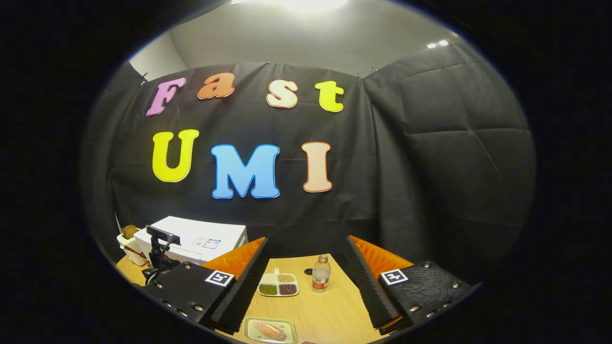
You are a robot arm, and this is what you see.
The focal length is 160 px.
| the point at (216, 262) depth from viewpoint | 81mm |
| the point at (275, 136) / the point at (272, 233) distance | 556mm |
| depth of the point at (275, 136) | 715mm |
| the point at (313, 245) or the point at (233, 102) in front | The point at (233, 102) |
